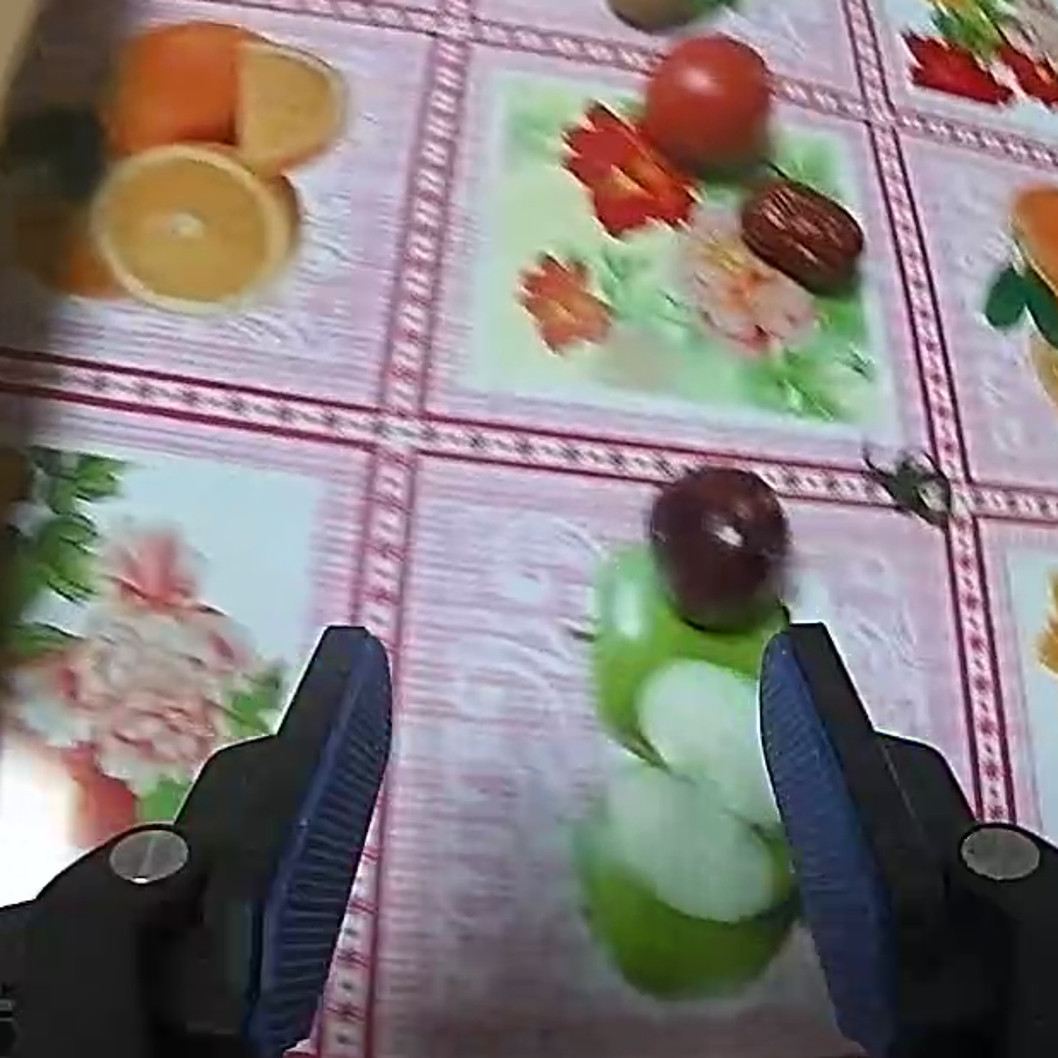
A scanner reads this picture one horizontal line at a time, beginning with the top line. Which of the dark purple fruit at 716,538 or the wrinkled red date does it reach first?
A) the dark purple fruit
B) the wrinkled red date
B)
Which half, top or bottom, does the wrinkled red date occupy after the frame is given a three-quarter turn clockwise?
A) bottom
B) top
B)
Suppose the lens faces south horizontally: is the wrinkled red date more to the east or west of the image centre?
A) east
B) west
B)
